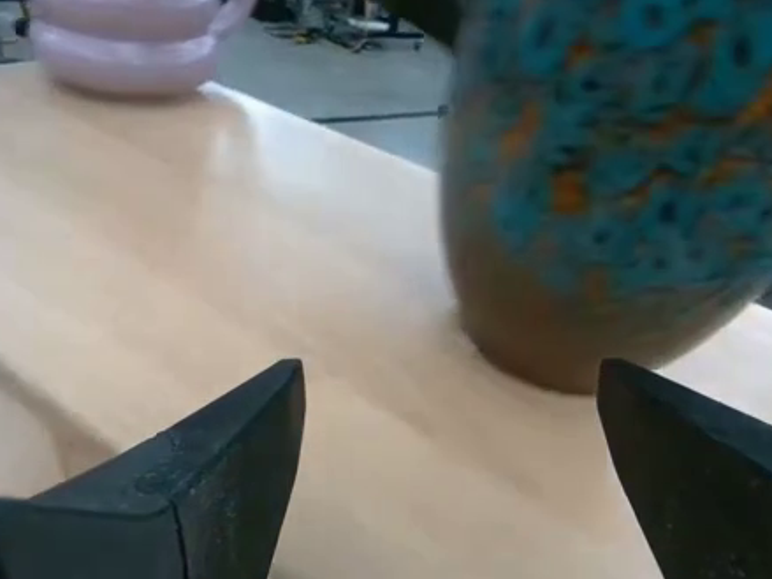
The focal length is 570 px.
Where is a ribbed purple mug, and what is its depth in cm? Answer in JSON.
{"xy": [136, 32], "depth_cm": 25.6}
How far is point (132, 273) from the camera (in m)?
0.173
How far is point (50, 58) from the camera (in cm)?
26.2
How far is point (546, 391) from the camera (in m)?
0.164
